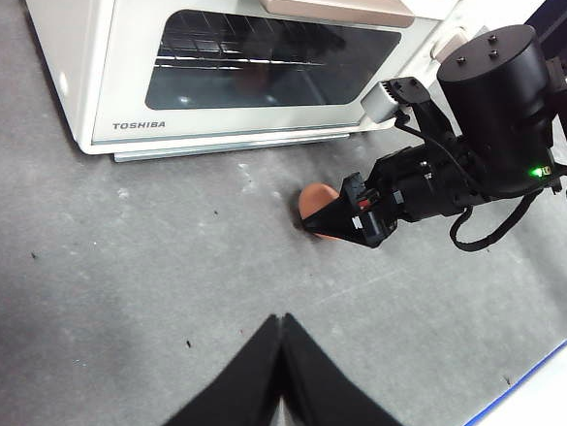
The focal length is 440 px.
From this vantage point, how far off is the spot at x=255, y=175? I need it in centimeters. approx. 44.4 cm
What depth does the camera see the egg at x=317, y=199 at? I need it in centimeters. approx. 42.4 cm
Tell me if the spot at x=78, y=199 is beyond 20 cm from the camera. yes
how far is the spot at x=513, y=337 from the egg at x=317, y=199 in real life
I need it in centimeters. approx. 26.5 cm
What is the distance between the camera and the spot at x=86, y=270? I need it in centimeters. approx. 31.8 cm
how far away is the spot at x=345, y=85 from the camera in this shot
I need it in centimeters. approx. 42.9 cm
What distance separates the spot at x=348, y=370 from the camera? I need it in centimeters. approx. 36.6 cm
